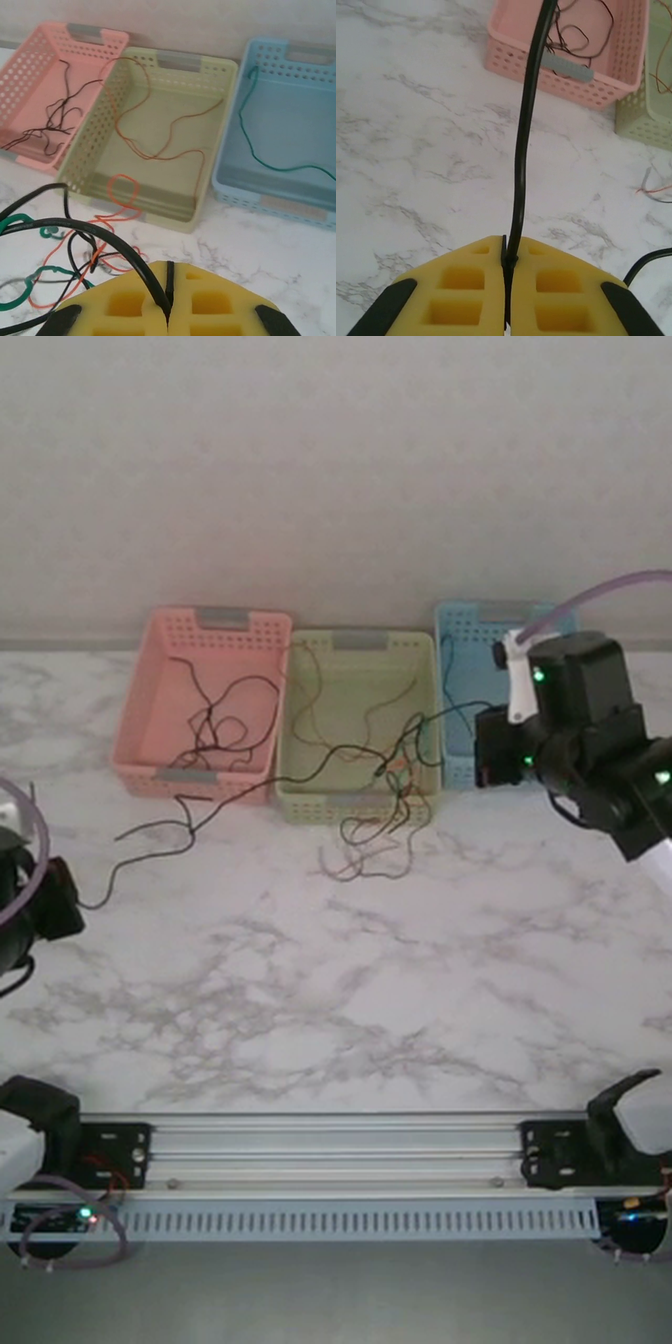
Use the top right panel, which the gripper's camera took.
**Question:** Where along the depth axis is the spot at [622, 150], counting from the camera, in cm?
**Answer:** About 41.6 centimeters.

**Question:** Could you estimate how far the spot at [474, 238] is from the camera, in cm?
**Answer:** 32.9 centimeters.

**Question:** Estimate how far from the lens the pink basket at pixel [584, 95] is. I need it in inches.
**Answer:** 15.4 inches from the camera.

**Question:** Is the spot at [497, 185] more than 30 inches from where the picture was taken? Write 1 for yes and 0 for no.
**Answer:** 0

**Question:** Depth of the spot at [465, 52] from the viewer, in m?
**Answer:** Around 0.403 meters.

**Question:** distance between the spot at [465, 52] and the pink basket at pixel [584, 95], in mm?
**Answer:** I'd say 187 millimeters.

